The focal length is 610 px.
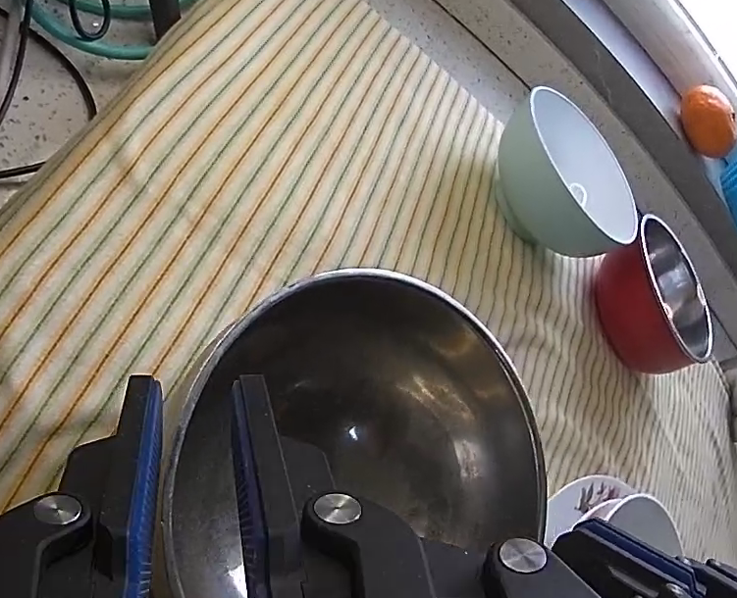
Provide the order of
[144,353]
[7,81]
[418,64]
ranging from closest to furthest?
[144,353] < [7,81] < [418,64]

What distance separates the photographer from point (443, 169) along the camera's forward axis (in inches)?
13.77

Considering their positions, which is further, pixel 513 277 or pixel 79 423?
pixel 513 277

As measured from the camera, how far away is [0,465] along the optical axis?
164mm

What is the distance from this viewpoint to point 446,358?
21.6cm

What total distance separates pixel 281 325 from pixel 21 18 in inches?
8.22

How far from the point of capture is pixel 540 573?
0.074m

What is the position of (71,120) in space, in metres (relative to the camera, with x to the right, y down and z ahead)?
(-0.137, -0.084, 0.249)

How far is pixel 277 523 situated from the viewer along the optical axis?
0.079 m

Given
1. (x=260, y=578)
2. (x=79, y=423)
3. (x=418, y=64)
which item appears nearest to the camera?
(x=260, y=578)

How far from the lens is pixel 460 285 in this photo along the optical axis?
1.054 ft

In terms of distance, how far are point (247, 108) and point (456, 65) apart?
0.263 m

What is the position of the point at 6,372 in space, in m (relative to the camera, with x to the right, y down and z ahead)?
(-0.118, 0.027, 0.173)

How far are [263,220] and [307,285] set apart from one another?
0.094 meters

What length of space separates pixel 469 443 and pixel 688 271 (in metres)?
0.310

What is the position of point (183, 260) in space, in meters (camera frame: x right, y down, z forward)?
(-0.073, -0.015, 0.231)

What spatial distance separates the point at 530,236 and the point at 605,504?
0.165 metres

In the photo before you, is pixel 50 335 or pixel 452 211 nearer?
pixel 50 335

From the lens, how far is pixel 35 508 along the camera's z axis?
0.236 ft

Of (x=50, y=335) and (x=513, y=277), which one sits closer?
(x=50, y=335)

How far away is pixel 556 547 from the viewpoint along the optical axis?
19.6cm

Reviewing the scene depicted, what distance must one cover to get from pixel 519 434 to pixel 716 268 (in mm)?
553

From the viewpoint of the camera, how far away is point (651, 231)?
1.358ft
